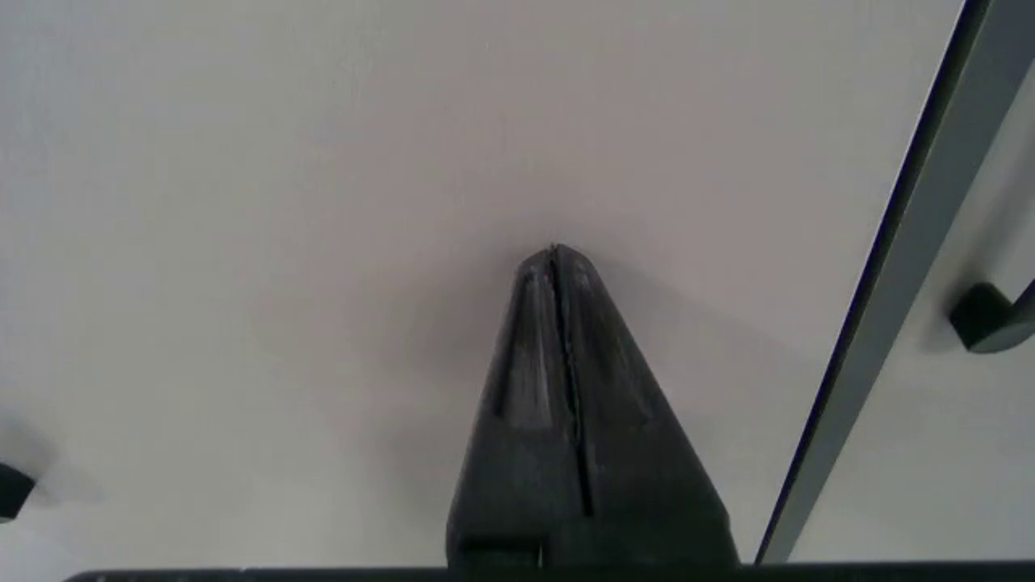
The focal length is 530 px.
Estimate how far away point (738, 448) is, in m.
0.18
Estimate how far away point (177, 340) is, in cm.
15.8
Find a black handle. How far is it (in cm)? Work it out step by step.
Pixel: (993, 322)
Endpoints: (991, 284), (993, 351)
Size in the image = sqrt((993 - 991)^2 + (351 - 284)^2) = 67 px
Physical size ≈ 1.8 cm
Distance = focal length * physical size / size in the image = 530 * 1.8 / 67 = 14.2 cm
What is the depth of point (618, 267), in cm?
13.9
